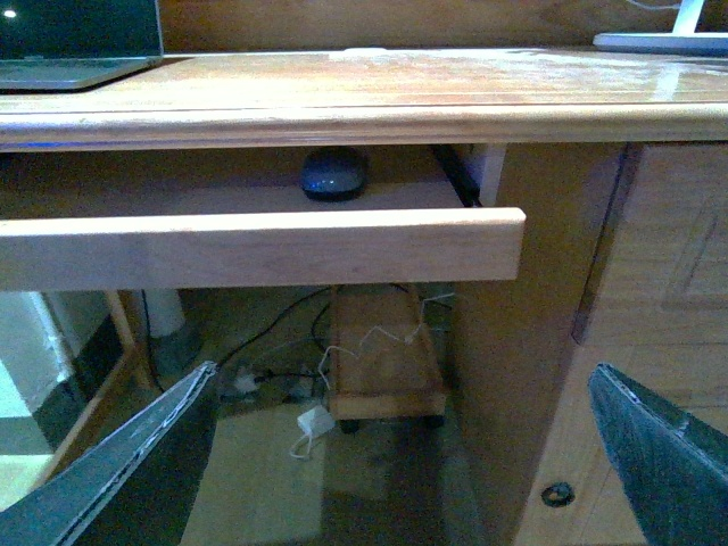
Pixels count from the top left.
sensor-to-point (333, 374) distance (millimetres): 1044
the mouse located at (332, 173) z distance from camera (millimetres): 330
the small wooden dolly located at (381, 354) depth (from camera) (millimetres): 1097
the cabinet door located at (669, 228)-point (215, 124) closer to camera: point (215, 124)
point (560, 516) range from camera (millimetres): 592
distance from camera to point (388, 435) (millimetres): 1028
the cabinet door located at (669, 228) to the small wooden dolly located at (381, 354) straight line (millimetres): 791
